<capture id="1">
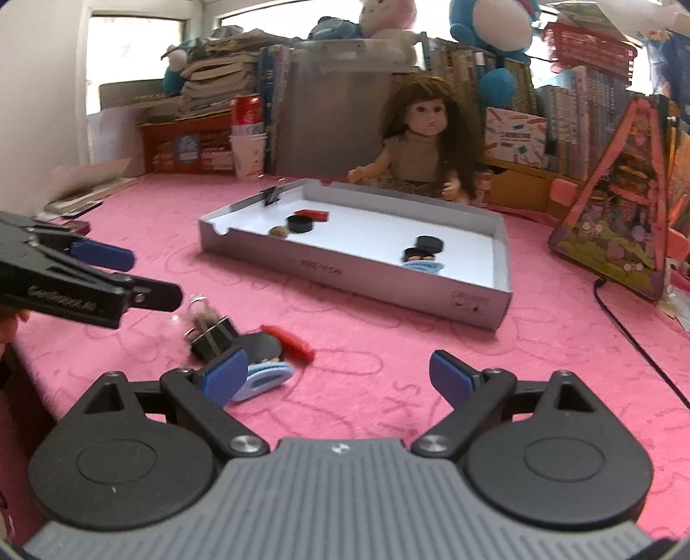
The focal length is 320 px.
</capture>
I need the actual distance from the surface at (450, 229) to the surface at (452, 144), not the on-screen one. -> Close to 16.1 centimeters.
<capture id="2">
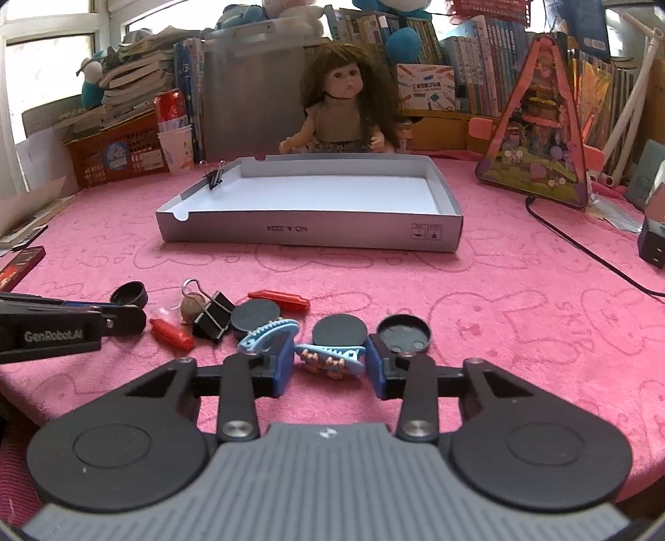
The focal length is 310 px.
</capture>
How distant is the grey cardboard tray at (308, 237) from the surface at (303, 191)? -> Around 15.4 centimeters.
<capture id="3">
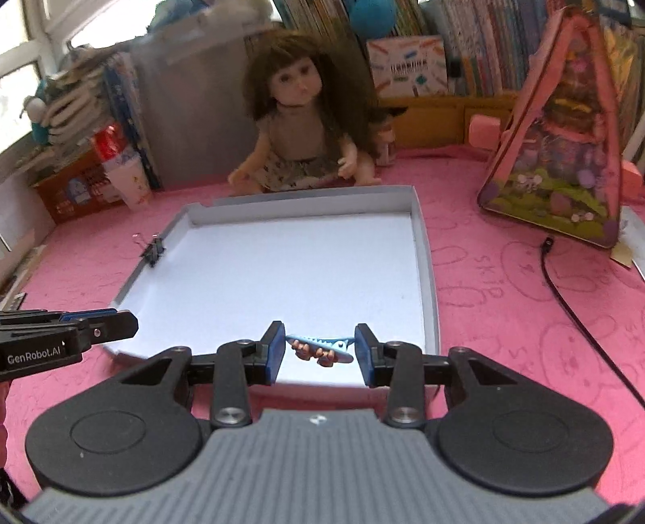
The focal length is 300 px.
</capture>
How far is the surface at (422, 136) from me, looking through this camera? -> Depth: 42.8 centimeters.
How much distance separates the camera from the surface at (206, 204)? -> About 38.2 centimeters.
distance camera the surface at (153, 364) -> 7.5 centimeters, roughly.
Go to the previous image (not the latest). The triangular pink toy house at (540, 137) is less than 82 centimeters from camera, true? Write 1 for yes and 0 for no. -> 1
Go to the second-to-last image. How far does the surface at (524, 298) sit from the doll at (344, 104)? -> Best guess: 43.1 centimeters.
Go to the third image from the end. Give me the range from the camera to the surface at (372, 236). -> Looks like 37.5 centimeters.
